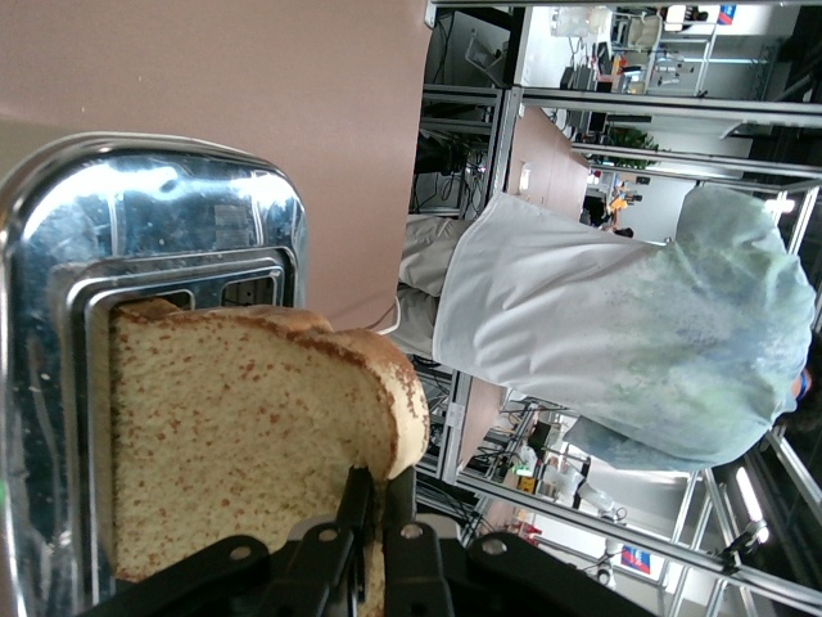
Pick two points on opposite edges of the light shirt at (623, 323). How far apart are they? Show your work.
Actual span ≈ 51.9 cm
Endpoints: (623, 237), (623, 467)
Apparent span = 467 - 237 = 230 px
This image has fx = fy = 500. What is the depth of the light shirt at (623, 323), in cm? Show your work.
Depth = focal length * actual span / apparent span = 500 * 51.9 / 230 = 112.8 cm
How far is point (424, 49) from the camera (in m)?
0.717
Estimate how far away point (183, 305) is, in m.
0.195
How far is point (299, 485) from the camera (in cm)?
16.0
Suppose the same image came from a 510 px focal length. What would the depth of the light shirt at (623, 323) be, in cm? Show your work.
Depth = focal length * actual span / apparent span = 510 * 51.9 / 230 = 115.1 cm
